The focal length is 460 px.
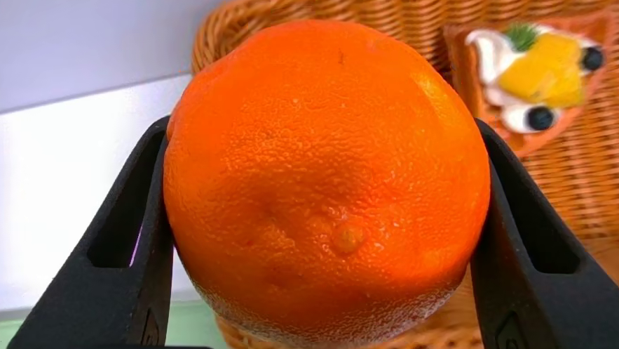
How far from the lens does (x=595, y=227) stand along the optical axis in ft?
0.904

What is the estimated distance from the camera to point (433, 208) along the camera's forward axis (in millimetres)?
81

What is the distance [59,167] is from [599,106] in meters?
0.383

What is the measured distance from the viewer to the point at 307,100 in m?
0.079

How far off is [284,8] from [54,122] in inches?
9.03

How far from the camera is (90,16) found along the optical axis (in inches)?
9.90

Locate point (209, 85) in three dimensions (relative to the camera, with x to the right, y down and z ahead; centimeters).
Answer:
(-2.0, -1.8, 8.7)

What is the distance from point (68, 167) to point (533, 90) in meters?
0.325

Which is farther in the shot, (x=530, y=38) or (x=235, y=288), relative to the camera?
(x=530, y=38)

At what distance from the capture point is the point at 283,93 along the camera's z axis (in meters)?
0.080

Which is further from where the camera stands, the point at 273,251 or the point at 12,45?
the point at 12,45

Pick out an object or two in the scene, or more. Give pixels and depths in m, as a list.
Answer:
- orange [325, 182]: 0.077 m

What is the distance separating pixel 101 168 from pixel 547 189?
0.309 m

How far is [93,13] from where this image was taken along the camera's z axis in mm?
250

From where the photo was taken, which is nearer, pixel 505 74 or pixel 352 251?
pixel 352 251

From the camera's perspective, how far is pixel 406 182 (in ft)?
0.258

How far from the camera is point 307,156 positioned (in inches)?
3.00

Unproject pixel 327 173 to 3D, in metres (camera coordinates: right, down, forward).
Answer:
(0.003, 0.000, 0.076)
